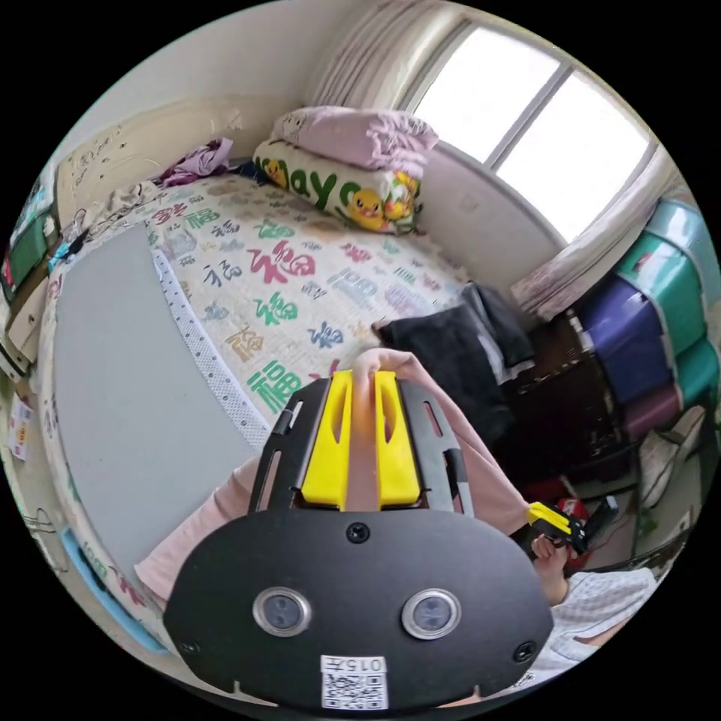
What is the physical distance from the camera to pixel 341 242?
2.087 feet

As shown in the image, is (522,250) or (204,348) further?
(522,250)

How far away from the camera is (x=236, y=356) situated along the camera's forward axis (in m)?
0.339

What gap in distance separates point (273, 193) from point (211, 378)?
87.0 centimetres

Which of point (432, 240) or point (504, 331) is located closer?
point (504, 331)

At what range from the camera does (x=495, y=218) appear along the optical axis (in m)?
0.713

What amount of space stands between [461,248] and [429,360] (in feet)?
2.809

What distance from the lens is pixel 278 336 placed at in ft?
1.274

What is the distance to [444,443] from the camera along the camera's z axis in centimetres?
7.6

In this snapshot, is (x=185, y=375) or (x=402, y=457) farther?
(x=185, y=375)

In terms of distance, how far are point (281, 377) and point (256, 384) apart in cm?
4.5

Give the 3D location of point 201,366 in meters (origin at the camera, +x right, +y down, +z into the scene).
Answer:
(-0.277, 0.000, 0.302)

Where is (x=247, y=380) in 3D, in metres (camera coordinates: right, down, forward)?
(-0.195, 0.023, 0.328)

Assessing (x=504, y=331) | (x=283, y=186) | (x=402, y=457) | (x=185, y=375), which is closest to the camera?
(x=402, y=457)

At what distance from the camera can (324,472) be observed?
67 millimetres

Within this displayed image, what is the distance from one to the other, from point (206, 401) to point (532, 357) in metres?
0.894

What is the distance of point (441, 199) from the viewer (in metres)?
0.806

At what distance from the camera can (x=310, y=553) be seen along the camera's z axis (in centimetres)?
4.0

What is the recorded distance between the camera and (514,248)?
73.1cm

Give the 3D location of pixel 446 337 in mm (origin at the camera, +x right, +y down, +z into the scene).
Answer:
(177, -62, 419)

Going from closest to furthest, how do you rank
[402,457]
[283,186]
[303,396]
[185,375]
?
[402,457], [303,396], [185,375], [283,186]

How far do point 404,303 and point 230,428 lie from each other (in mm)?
528

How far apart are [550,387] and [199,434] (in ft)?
2.921
